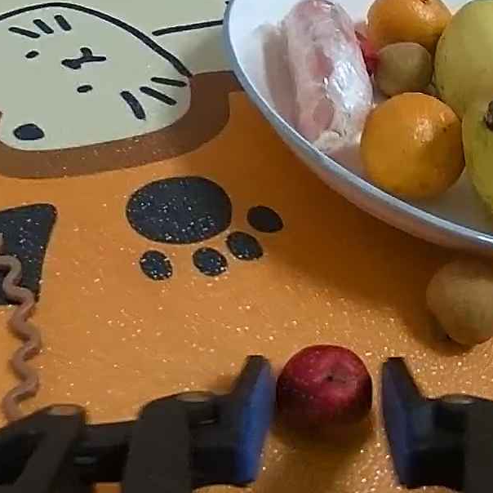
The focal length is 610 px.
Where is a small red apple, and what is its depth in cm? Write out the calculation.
Pixel: (323, 384)
Endpoints: (324, 344), (324, 432)
Size in pixels = 432 - 344 = 88 px
Real size ≈ 2.4 cm
Distance = focal length × real size / size in pixels = 610 × 2.4 / 88 = 16.6 cm
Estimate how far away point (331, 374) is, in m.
0.158
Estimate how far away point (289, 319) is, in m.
0.193
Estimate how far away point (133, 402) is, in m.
0.161
